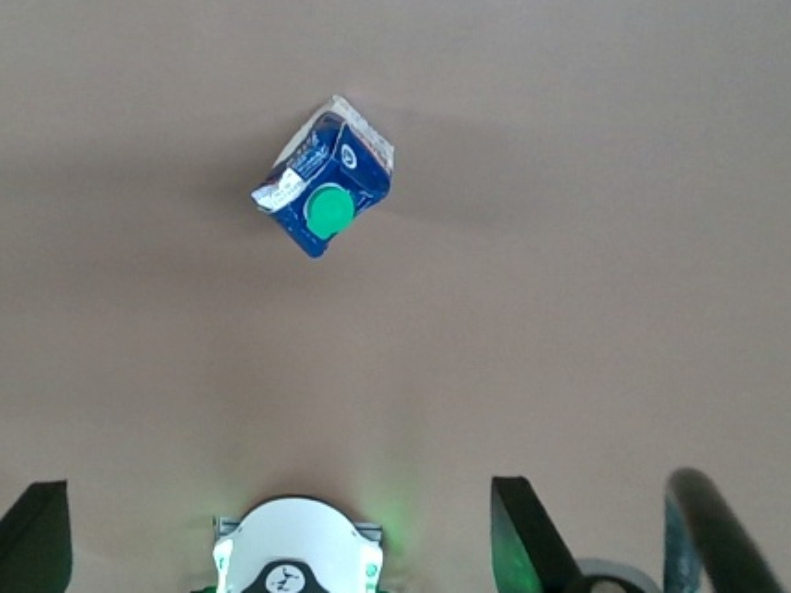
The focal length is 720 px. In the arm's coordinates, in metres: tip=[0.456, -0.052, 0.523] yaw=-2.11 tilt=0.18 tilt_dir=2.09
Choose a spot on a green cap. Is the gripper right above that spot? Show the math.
Green cap: at (329, 209)
Spot straight below the gripper: (349, 184)
Gap right in the picture ~ -0.014 m
Gap up in the picture ~ -0.016 m
Picture right, in the arm's axes = (cos(yaw), sin(yaw)) = (cos(-2.11), sin(-2.11)) = (-0.513, -0.858)
Picture up, in the arm's axes = (-sin(yaw), cos(yaw)) = (0.858, -0.513)
Move = gap right * picture right + gap up * picture up = -0.014 * (-0.513, -0.858) + (-0.016) * (0.858, -0.513) = (-0.007, 0.020) m
New position = tip + move = (0.456, -0.052) + (-0.007, 0.020) = (0.449, -0.032) m
Distance to move = sqrt((-0.007)**2 + 0.020**2) = 0.021 m
Lined up (within 0.02 m)? 0.021 >= 0.02, so no
